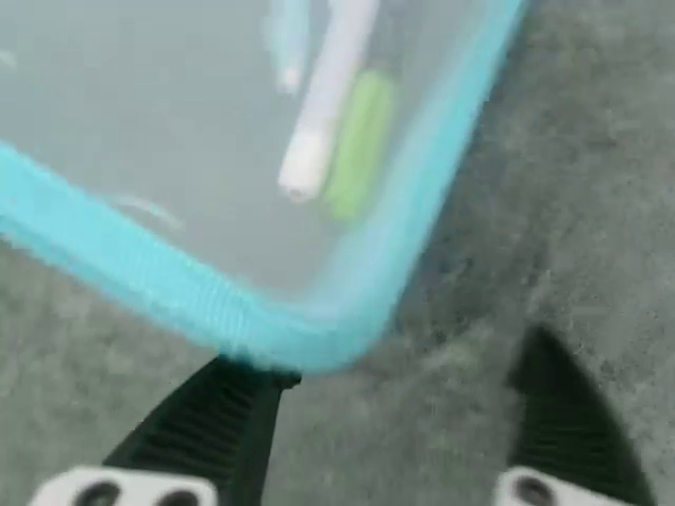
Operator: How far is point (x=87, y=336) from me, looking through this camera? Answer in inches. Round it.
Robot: about 7 inches
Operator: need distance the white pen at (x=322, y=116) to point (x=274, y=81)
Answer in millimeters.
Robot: about 19 millimeters
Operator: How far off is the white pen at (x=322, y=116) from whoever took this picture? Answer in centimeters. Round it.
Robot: about 16 centimeters
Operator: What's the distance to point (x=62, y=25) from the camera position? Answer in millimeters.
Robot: about 147 millimeters
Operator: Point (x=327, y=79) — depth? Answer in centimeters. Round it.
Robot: about 16 centimeters
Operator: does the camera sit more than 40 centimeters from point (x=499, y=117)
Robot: nope
